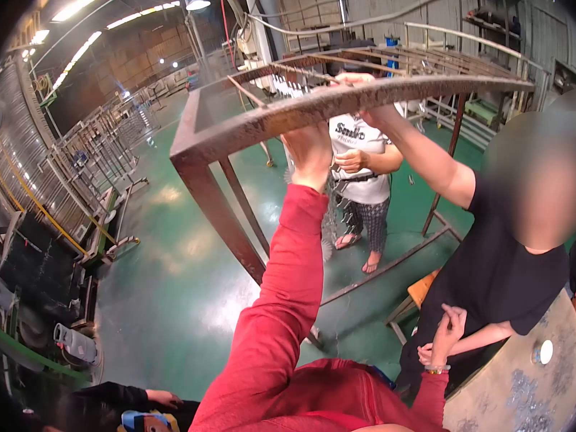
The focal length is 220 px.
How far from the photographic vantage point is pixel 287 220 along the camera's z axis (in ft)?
1.023

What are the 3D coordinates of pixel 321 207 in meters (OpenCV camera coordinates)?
(0.047, -0.011, 0.305)

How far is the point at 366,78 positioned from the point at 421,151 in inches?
6.70

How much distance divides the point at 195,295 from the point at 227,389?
69.75 inches

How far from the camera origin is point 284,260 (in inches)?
12.60

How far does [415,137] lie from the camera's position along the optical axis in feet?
1.048

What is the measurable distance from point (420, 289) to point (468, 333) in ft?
1.179

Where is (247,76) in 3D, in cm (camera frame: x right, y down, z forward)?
(-10.7, -35.4, 47.3)

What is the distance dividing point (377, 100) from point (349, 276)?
58.01 inches

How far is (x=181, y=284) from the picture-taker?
176.5 centimetres

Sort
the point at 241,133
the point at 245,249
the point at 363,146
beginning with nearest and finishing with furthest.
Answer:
the point at 241,133, the point at 245,249, the point at 363,146

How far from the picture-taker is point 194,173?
217mm

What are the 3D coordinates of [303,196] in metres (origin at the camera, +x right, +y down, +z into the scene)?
(0.021, -0.027, 0.299)

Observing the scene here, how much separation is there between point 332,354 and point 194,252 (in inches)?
59.18

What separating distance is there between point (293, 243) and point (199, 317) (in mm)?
1661

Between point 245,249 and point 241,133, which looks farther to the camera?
point 245,249

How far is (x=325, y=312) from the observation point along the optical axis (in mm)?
1426

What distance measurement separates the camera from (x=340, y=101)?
21.8cm

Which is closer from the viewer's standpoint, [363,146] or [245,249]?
[245,249]

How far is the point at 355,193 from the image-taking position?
101.9cm

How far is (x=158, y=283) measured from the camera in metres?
1.789

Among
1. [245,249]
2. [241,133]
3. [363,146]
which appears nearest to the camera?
[241,133]
